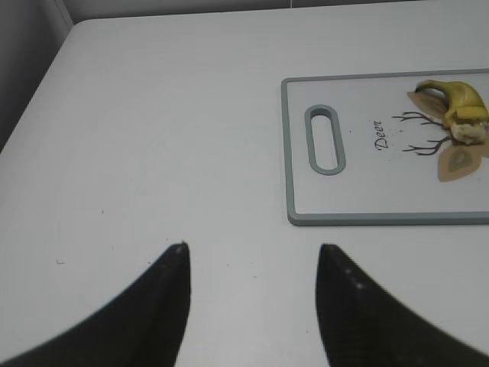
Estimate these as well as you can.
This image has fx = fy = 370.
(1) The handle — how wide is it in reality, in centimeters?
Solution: 3.9
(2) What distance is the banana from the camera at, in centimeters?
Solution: 41.5
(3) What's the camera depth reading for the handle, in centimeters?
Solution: 47.3
